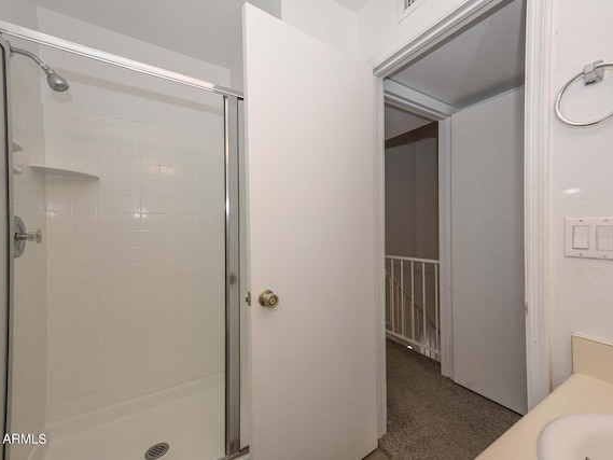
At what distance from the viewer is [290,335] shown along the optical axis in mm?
1017

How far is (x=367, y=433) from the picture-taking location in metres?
1.29

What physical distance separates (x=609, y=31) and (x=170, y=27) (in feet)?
6.24

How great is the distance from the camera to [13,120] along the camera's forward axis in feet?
3.68

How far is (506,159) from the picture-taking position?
5.23 feet

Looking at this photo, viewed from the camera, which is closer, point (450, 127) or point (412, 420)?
point (412, 420)

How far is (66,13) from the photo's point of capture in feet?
4.61

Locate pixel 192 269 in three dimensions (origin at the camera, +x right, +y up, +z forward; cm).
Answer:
(-81, -28, 182)

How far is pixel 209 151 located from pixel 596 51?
1.90 metres

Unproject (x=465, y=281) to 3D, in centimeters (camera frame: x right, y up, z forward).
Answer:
(118, -38, 184)

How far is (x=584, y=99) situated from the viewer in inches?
26.6

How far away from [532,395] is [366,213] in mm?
870

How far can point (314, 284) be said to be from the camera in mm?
1077

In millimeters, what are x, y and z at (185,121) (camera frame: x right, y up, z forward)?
(-827, 750, 1772)

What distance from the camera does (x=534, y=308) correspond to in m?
0.77

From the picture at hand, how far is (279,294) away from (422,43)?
1237mm

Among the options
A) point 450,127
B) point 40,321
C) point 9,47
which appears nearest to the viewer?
point 9,47

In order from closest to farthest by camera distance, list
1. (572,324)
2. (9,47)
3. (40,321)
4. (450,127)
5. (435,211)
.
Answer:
(572,324)
(9,47)
(40,321)
(450,127)
(435,211)

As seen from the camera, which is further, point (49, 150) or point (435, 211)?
point (435, 211)

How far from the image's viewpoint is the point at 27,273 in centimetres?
121

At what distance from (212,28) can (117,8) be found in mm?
465

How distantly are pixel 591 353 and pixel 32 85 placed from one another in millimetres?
2431

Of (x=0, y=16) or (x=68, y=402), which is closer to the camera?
(x=0, y=16)
